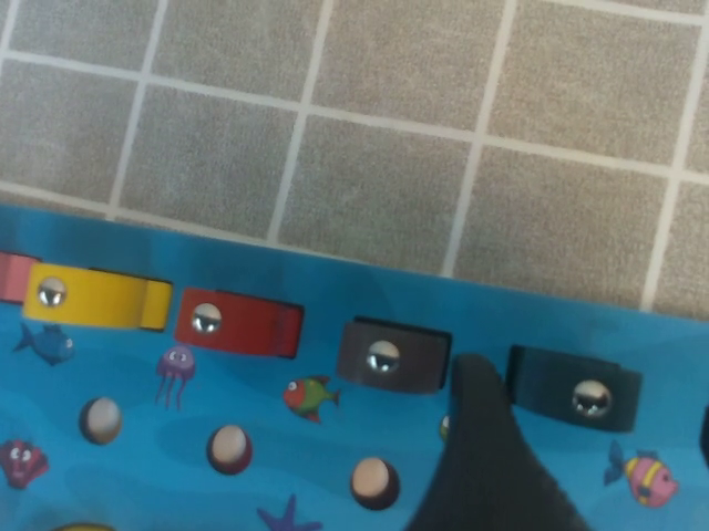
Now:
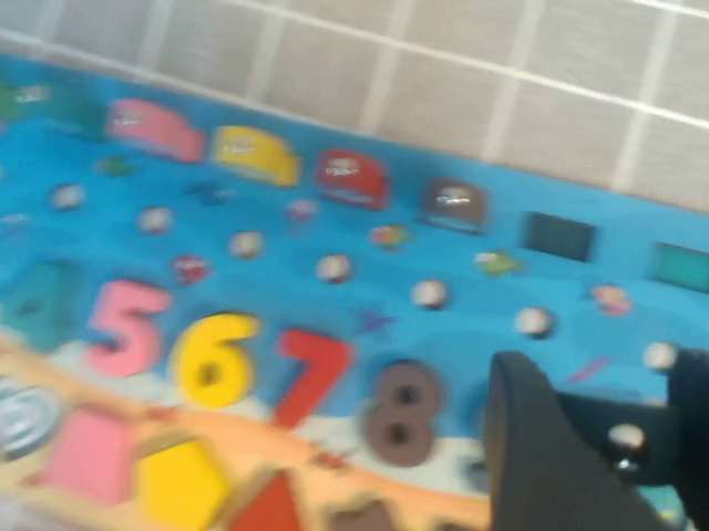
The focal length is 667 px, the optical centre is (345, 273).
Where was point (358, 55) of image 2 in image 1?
[252, 131]
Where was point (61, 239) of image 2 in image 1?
out of view
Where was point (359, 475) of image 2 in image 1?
out of view
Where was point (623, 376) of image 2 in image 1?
out of view
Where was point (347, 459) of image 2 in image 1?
out of view
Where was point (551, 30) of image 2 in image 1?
[525, 71]
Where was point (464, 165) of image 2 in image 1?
[413, 281]
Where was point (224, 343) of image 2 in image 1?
out of view
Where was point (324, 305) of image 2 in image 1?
[219, 509]
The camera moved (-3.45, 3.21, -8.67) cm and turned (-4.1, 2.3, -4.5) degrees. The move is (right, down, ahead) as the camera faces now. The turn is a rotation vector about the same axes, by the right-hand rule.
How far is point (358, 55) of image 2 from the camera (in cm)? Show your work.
Same point in image 1: (252, 131)
Lens distortion: small
With the camera's turn undone = (252, 131) rotated by (4.1, -2.3, 4.5) degrees = (236, 71)
Parallax in x = 236 - 358 = -122 px
Pixels from centre = 236 - 345 = -109 px
Depth = (focal length * move right - pixels from centre * move ahead) / parallax = (667 * (-3.45) - (-109) * (-8.67)) / (-122) = (-2301.15 - 945.03) / (-122) = -3246.18 / (-122) = 26.6 cm
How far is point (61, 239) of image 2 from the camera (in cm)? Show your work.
Same point in image 1: out of view, so can't triangulate
Depth by eye ≈ 27.9 cm
